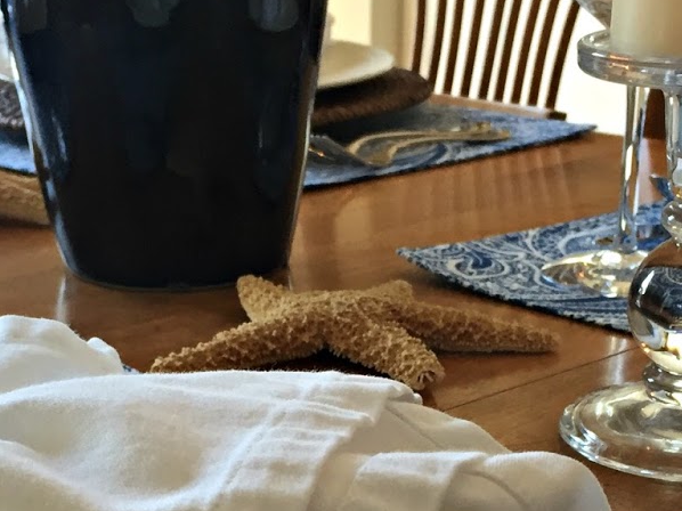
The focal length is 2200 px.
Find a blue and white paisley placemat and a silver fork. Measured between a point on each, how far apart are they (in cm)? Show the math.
Blue and white paisley placemat: at (319, 176), depth ≈ 123.6 cm
Silver fork: at (398, 143), depth ≈ 129.1 cm
Offset in the image plane ≈ 5.5 cm
Depth offset = 129.1 - 123.6 = 5.5 cm
Total distance = √(offset in the image plane² + depth offset²) = √(5.5² + 5.5²) = 7.8 cm
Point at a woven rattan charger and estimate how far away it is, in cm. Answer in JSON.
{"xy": [329, 104], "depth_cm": 132.2}
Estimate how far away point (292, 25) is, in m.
0.997
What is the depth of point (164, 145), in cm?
100.9
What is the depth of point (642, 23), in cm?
86.1
